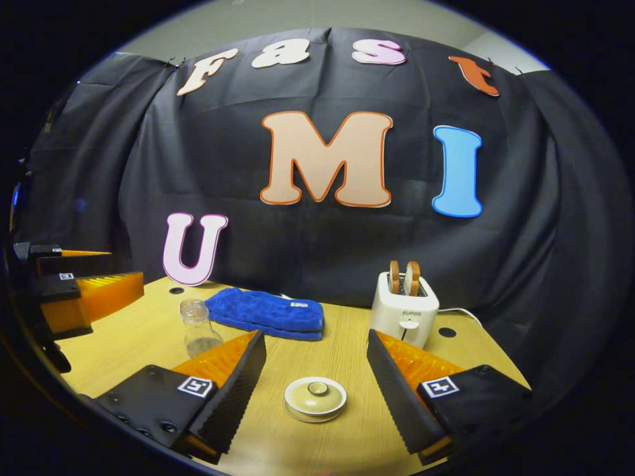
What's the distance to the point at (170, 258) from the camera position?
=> Roughly 65.1 cm.
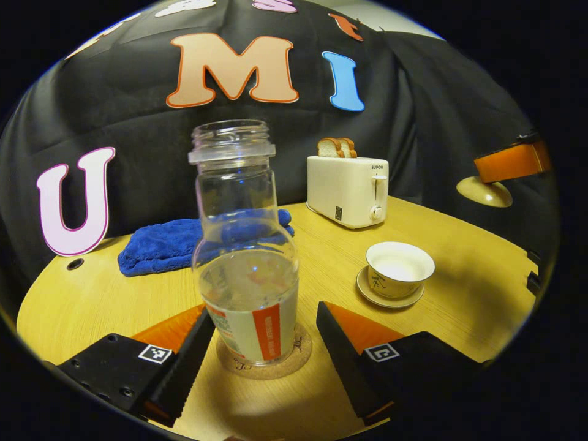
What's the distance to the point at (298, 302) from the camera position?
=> Roughly 20.0 cm.
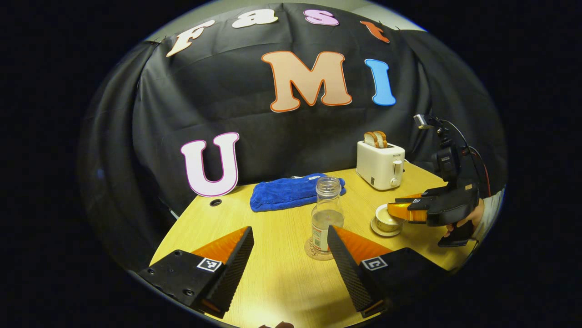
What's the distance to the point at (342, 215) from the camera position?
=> Roughly 20.7 cm.
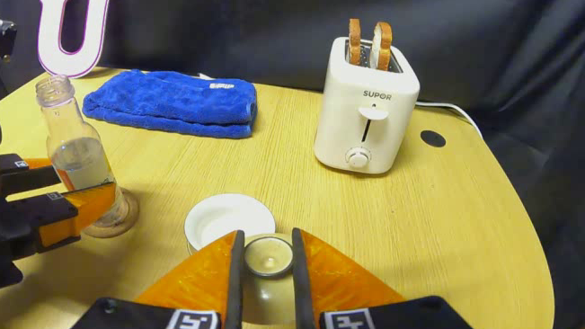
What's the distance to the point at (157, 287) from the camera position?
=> Roughly 9.3 cm.
